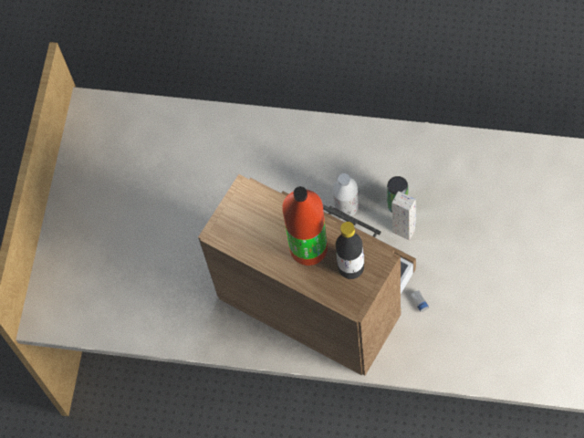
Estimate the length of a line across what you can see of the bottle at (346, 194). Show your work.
Physical size ≈ 6.0 cm
Opposite edges: (333, 194), (357, 194)
Size in the image = 357 − 333 = 24 px
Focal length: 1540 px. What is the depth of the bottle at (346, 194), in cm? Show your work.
Distance from the camera = focal length × physical size ÷ size in the image = 1540 × 6.0 ÷ 24 = 385.0 cm
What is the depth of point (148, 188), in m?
4.069
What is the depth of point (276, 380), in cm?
454.4
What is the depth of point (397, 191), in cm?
387.0
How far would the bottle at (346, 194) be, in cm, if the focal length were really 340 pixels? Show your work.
Distance from the camera = focal length × physical size ÷ size in the image = 340 × 6.0 ÷ 24 = 85.0 cm
